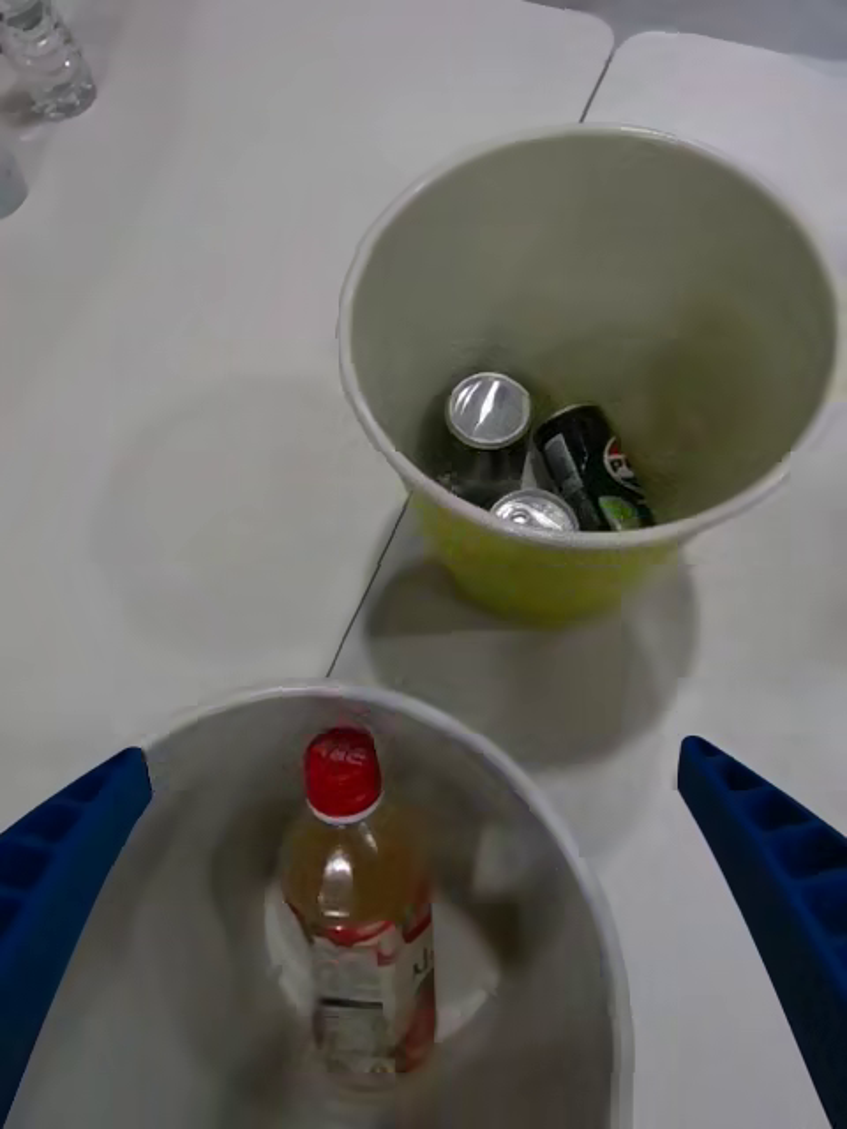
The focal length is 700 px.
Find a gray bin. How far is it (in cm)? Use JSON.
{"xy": [563, 882], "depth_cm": 24.6}
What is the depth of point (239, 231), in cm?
62.5
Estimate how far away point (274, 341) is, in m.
0.58
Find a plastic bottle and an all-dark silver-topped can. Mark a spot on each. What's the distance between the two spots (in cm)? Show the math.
Plastic bottle: pixel (362, 918), depth ≈ 29.7 cm
All-dark silver-topped can: pixel (484, 415), depth ≈ 42.0 cm
Gap in the image plane ≈ 25.1 cm
Depth gap = 42.0 − 29.7 = 12.3 cm
Straight-line distance = √(gap in the image plane² + depth gap²) = √(25.1² + 12.3²) = 28.0 cm
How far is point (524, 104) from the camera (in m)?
0.64
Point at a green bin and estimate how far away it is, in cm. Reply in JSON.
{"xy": [532, 575], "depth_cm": 33.3}
